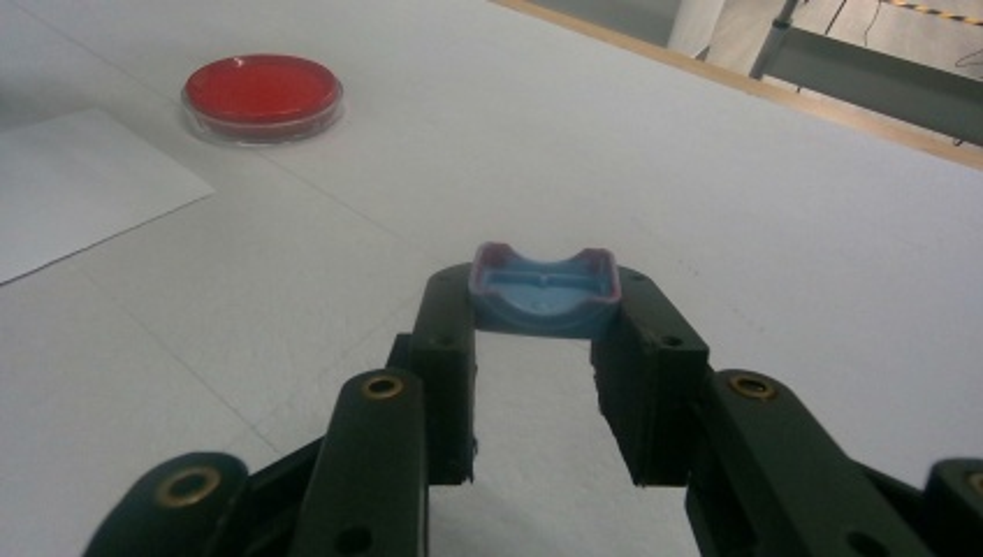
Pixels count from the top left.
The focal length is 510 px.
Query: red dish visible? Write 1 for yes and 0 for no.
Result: 1
